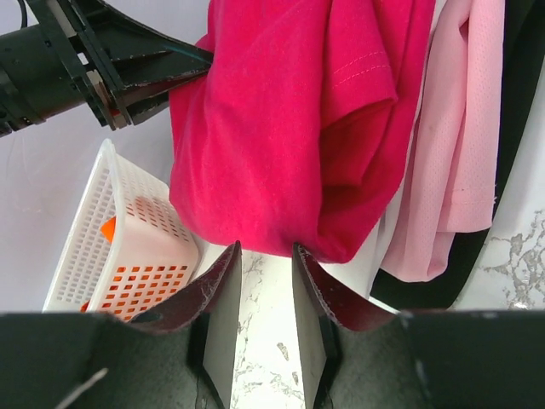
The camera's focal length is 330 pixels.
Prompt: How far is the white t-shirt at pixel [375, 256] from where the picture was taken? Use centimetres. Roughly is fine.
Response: 16 centimeters

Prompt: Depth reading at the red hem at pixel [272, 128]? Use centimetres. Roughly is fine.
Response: 16 centimeters

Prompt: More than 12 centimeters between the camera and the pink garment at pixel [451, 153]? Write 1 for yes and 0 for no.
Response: 1

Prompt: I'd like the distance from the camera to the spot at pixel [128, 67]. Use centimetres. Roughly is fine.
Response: 24 centimeters

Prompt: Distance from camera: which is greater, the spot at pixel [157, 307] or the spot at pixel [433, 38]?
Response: the spot at pixel [433, 38]

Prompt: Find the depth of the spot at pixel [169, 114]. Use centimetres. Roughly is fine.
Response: 52 centimeters

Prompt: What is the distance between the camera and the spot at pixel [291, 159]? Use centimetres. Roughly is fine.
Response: 15 centimeters

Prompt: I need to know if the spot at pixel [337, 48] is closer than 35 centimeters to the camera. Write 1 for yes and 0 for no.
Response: 1

